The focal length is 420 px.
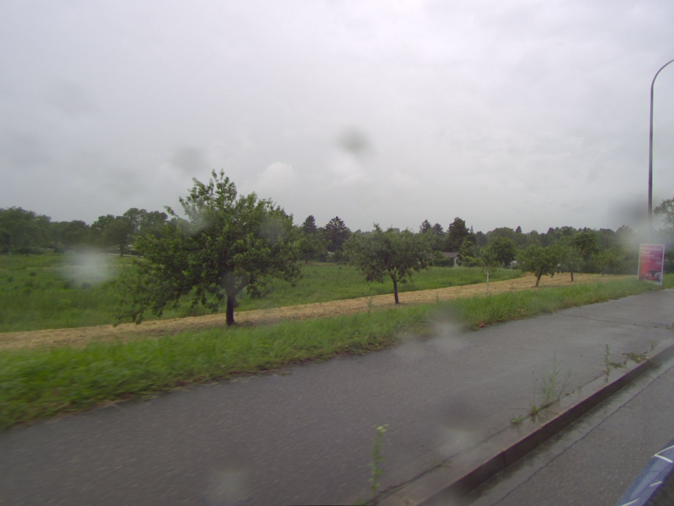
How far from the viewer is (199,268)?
1454 cm

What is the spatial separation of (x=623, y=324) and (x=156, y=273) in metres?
15.6

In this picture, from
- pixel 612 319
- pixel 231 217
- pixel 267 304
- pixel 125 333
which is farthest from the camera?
pixel 267 304

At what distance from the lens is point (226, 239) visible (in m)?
16.9

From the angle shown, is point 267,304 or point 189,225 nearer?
point 189,225

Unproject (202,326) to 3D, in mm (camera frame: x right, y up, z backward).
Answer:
(-5983, -3132, -18598)

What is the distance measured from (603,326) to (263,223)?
13.7 meters

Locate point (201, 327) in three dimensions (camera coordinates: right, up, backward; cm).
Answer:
(-590, -310, -1809)

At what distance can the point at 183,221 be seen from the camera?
609 inches

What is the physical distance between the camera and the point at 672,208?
224 feet

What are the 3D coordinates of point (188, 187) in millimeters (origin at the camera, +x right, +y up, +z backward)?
(-6496, 2724, -18103)

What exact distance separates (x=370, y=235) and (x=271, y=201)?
728cm

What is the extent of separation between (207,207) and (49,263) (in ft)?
261

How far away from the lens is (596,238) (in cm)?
6832

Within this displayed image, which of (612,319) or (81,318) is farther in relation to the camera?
(81,318)

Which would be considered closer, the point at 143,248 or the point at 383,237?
the point at 143,248

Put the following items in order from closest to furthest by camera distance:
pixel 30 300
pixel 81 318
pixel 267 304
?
pixel 81 318, pixel 30 300, pixel 267 304

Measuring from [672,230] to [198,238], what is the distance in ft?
262

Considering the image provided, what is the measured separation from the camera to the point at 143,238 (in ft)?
53.7

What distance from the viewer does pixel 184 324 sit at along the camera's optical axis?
65.7 ft

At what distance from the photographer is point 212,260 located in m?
15.2

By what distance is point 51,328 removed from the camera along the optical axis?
69.5 feet

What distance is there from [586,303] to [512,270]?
206 feet
